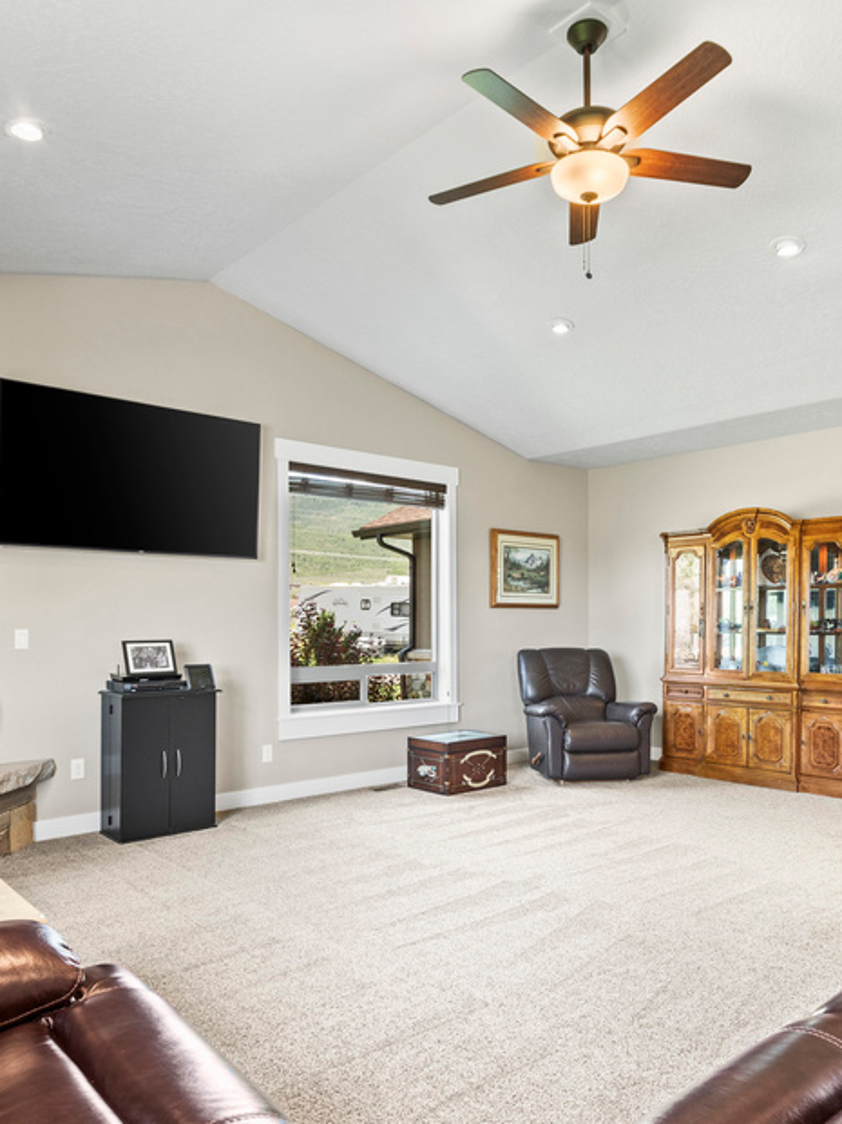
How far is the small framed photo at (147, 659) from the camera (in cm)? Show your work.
Edge pixels: (123, 659), (175, 659)
Real size ≈ 29.4 cm
Apparent size = 175 - 123 = 52 px
Focal length ≈ 840 px
Depth = focal length · real size / apparent size = 840 · 29.4 / 52 = 474.9 cm
